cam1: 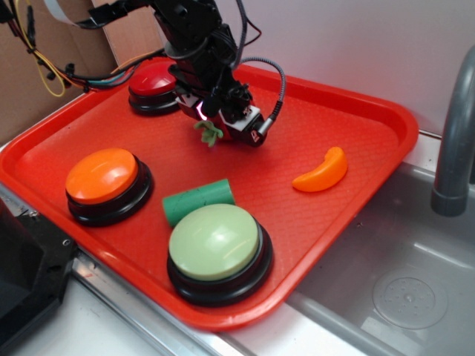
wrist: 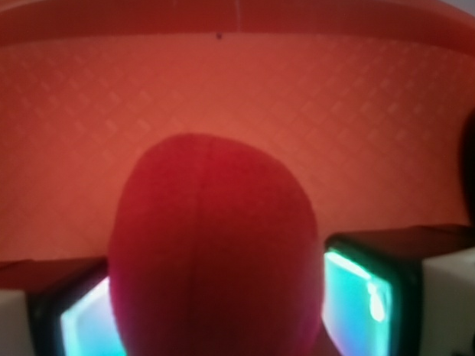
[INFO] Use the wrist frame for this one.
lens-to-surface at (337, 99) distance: 4 inches
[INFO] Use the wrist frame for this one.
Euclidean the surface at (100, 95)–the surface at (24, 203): 2 inches
